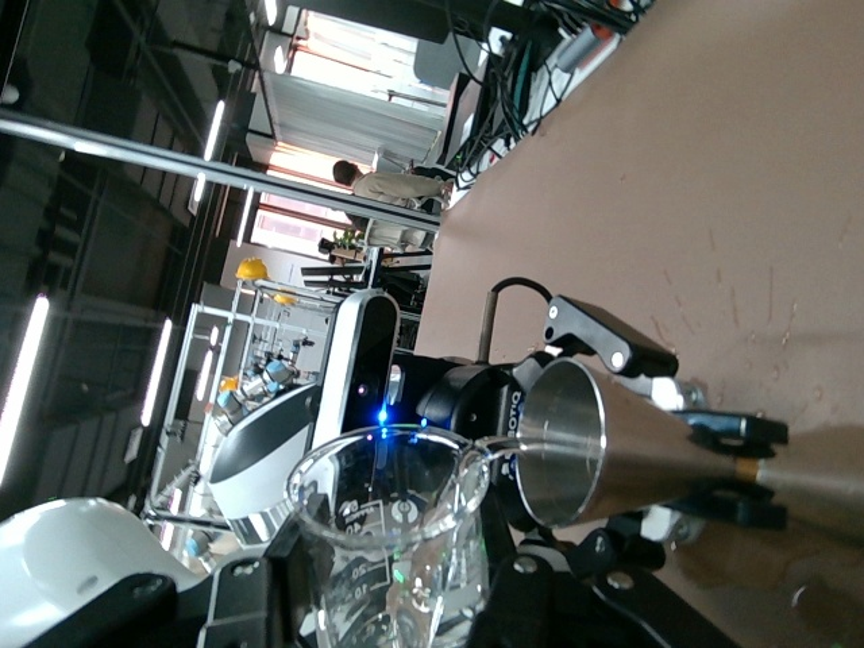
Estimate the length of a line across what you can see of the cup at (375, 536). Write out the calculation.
Actual size: about 4.5 cm
Edge pixels: (303, 536), (481, 536)
Apparent size = 481 - 303 = 178 px
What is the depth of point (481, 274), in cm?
91.5
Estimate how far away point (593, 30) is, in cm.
60.9
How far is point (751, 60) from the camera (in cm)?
36.2
